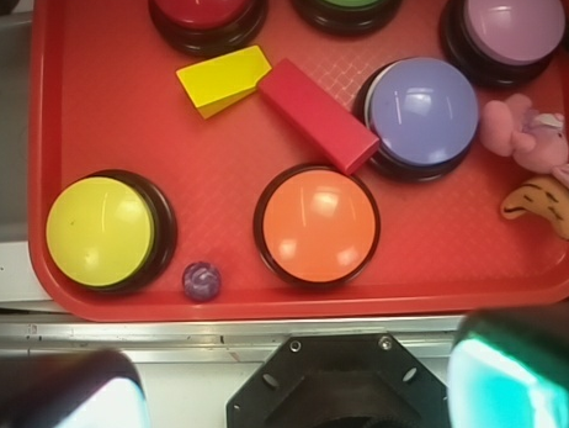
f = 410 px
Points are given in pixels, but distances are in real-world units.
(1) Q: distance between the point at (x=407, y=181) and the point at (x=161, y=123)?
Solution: My estimate is 18.0 centimetres.
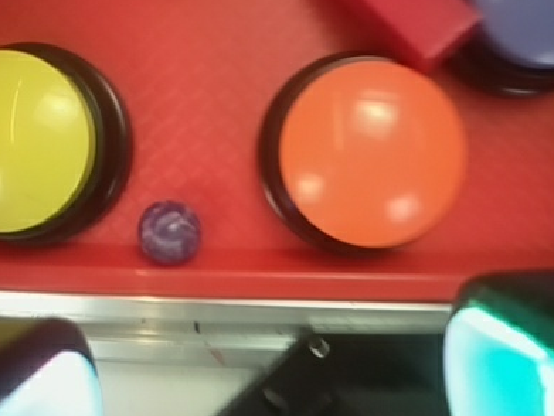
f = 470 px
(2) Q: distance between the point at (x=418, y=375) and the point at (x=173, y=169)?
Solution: My estimate is 13.8 centimetres.
